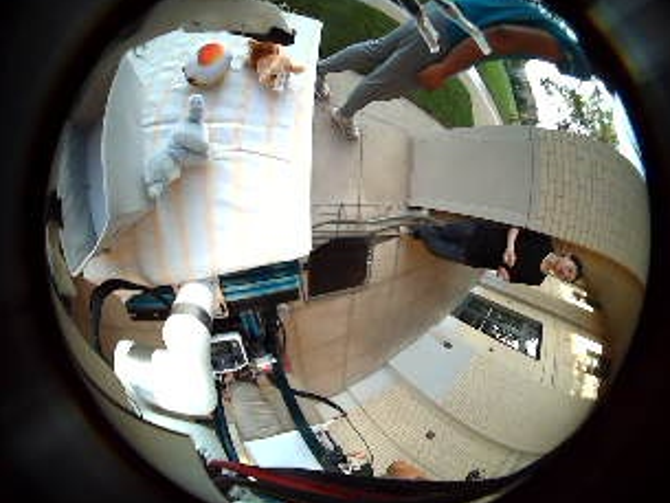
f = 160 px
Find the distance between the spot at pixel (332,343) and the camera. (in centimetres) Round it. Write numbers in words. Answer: one hundred seventy-one centimetres
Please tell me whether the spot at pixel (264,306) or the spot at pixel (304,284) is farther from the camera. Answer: the spot at pixel (304,284)
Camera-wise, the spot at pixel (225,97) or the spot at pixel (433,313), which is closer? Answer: the spot at pixel (225,97)
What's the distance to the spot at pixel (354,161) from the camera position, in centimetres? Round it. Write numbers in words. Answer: one hundred eighteen centimetres
